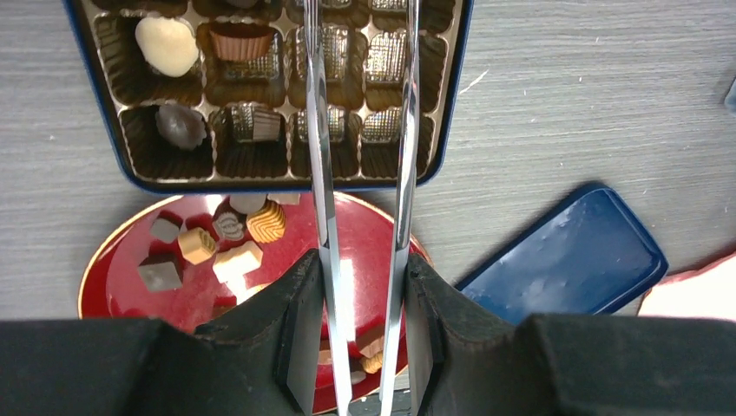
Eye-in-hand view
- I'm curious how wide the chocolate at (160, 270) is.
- about 3.1 cm
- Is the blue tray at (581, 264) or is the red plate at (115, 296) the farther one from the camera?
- the blue tray
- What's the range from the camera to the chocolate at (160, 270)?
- about 28.6 cm
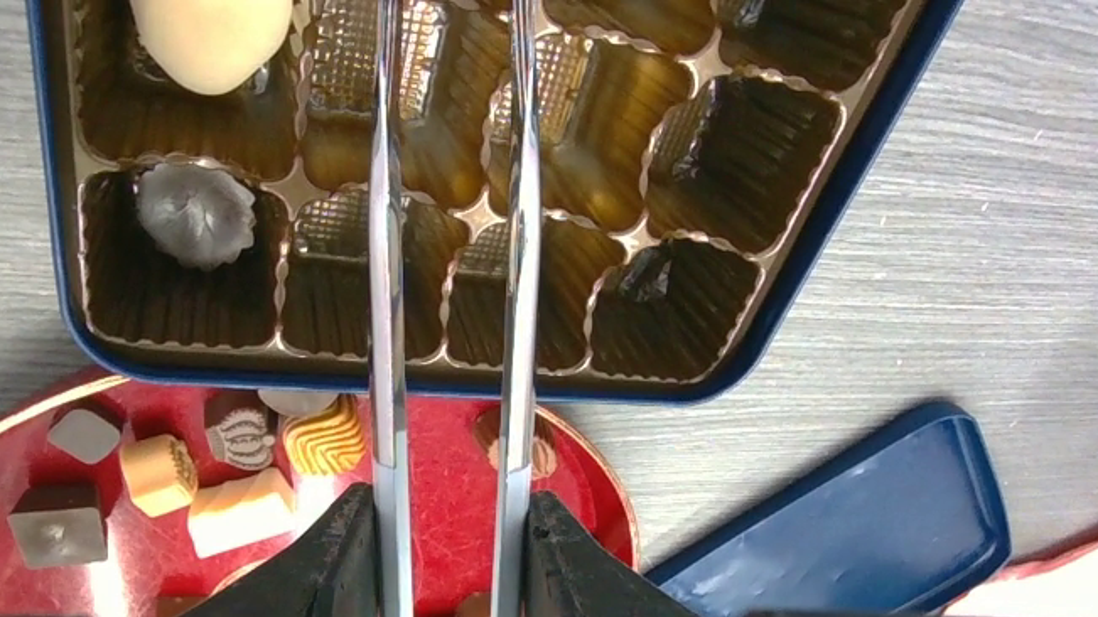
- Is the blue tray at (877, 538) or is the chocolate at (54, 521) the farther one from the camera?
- the blue tray
